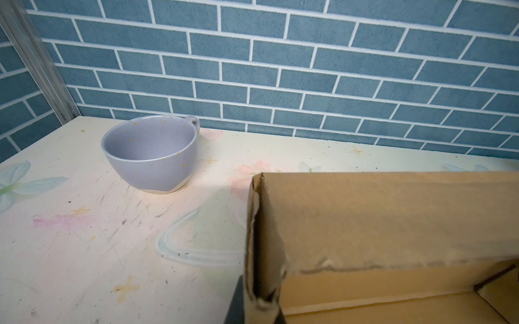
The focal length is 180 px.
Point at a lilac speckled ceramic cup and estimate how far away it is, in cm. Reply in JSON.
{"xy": [149, 160], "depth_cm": 22.3}
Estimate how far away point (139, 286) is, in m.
0.19
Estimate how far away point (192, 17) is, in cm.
33.8
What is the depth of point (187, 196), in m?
0.28
